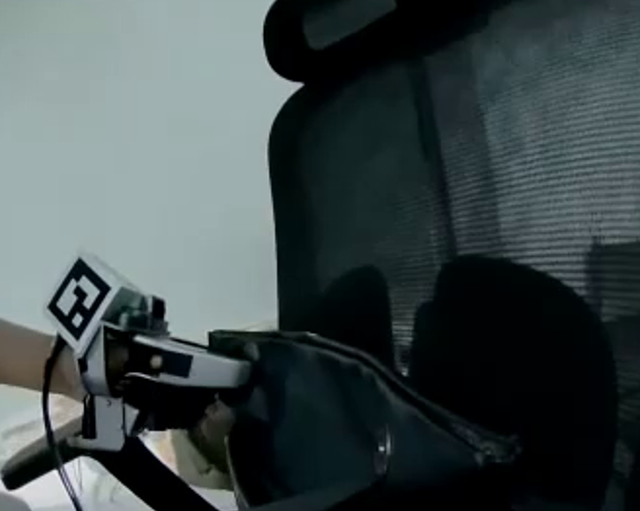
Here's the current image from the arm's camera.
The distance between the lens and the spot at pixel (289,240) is 42.8 cm.
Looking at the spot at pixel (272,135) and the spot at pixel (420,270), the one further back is the spot at pixel (272,135).
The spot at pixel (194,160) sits 86.1 cm from the camera.
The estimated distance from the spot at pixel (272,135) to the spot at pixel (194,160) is 46.5 cm.
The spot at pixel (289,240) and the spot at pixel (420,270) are 23.4 cm apart.
